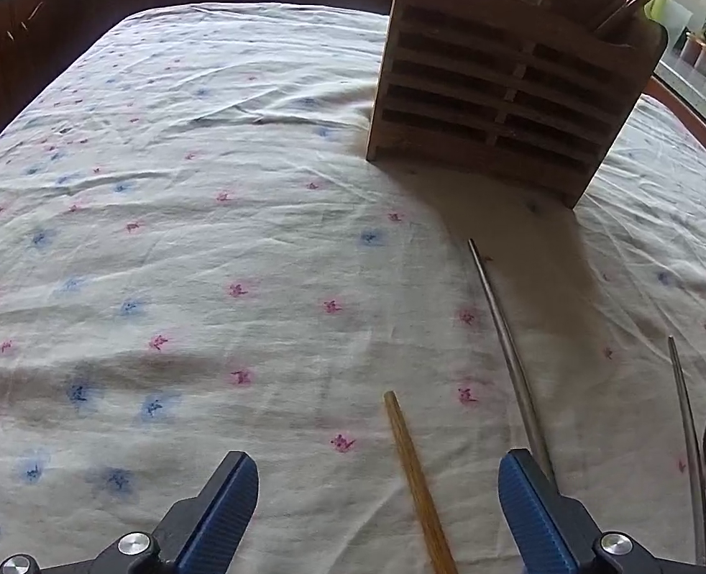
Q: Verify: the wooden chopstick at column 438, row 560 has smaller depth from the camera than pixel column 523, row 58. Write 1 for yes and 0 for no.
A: 1
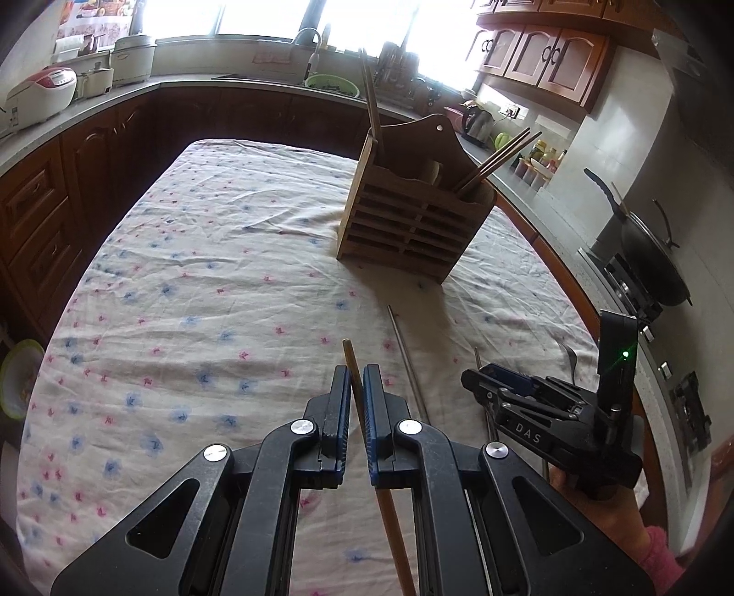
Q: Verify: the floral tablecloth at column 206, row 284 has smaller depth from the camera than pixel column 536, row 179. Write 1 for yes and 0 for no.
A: 1
